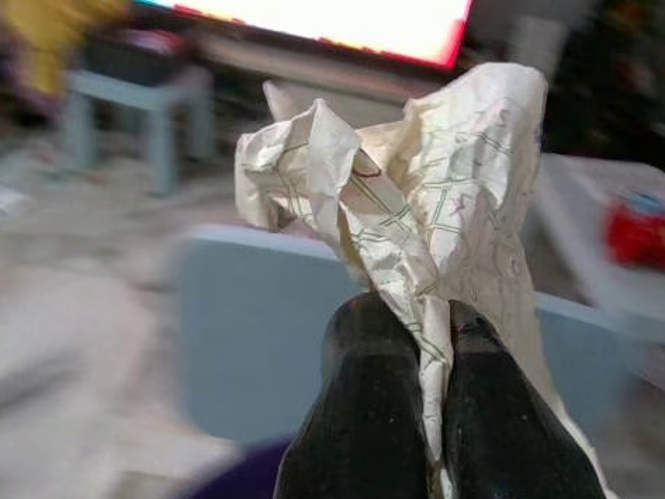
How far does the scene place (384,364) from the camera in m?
0.07

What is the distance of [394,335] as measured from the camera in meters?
0.07

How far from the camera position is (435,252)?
0.09 metres

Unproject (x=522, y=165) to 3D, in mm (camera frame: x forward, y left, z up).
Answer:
(109, -37, 16)

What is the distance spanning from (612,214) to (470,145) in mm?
874

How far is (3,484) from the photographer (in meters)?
0.90

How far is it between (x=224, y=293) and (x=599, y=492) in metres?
0.40

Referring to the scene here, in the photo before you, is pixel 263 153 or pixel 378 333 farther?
pixel 263 153

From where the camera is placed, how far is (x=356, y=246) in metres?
0.09

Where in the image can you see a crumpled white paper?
(404,187)

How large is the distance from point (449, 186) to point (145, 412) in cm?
103.6

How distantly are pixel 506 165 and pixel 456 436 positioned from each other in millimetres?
61

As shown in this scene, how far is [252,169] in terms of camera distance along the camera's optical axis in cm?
10.2

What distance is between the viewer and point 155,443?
3.222 feet

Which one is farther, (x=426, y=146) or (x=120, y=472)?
(x=120, y=472)

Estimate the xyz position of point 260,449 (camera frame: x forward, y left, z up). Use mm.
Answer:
(337, 42, -118)

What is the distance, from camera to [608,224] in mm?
883

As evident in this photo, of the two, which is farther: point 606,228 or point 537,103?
point 606,228
